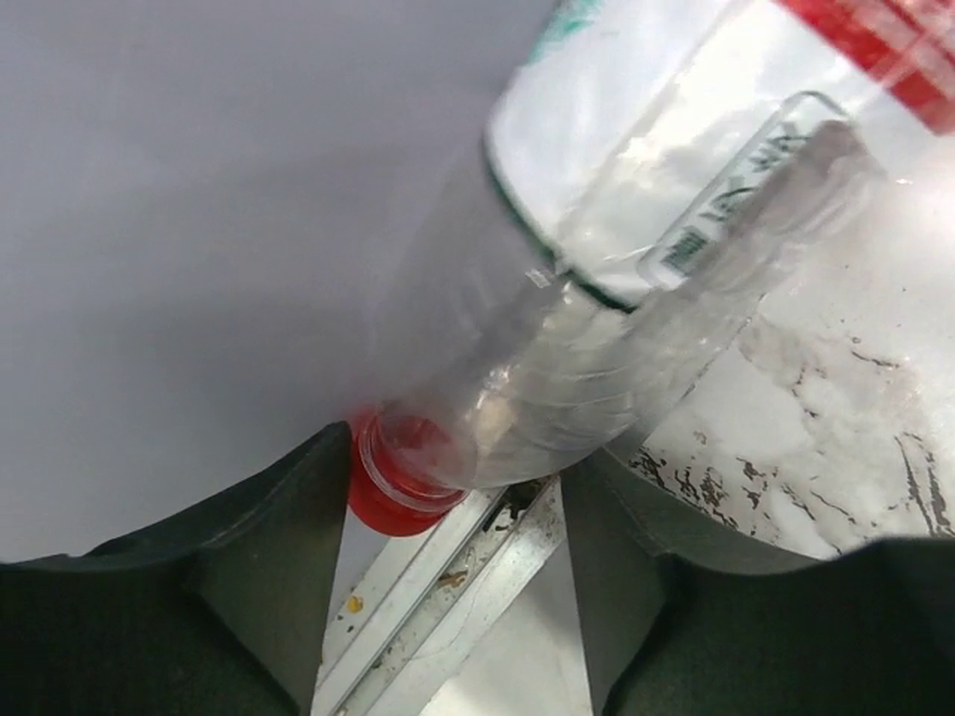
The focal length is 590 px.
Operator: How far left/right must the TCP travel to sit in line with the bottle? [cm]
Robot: right: 2.5
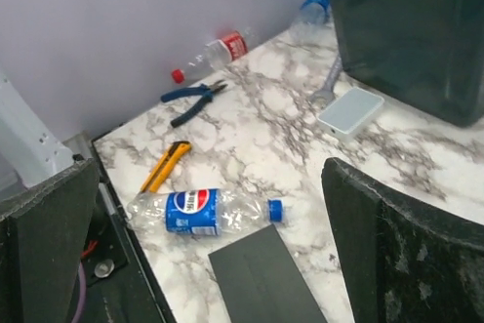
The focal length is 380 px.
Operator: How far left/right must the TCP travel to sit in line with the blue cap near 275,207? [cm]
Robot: right: 8.0
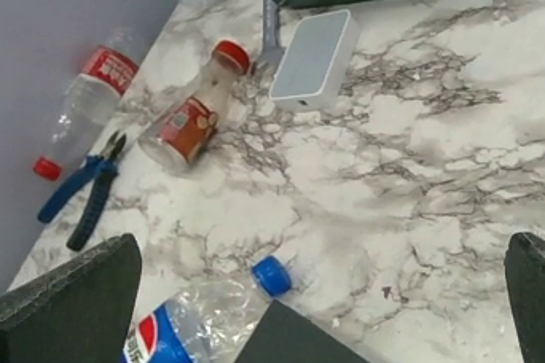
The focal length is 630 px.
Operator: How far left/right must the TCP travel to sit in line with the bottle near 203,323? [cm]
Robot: left: 10.4
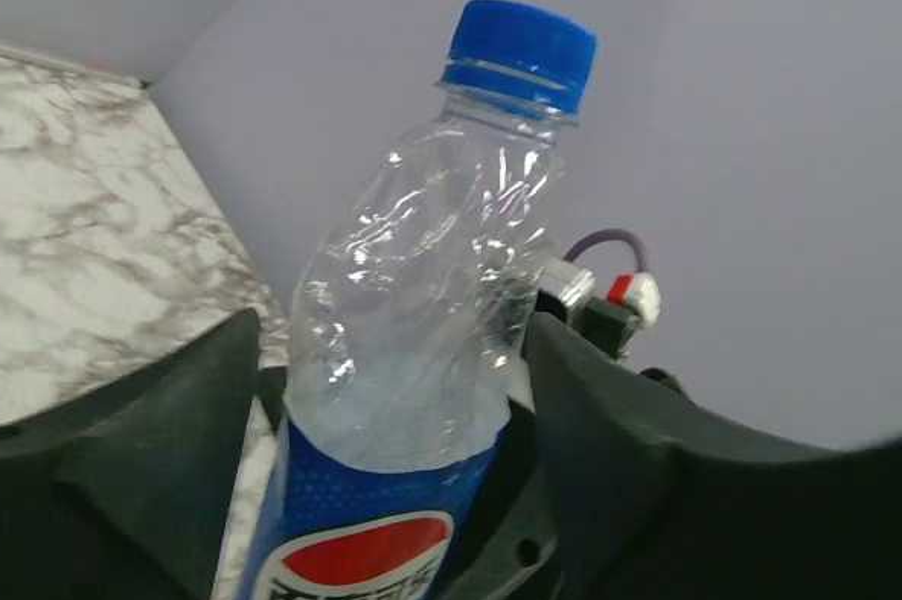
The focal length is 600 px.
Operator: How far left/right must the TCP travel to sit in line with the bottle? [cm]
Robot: right: 0.5
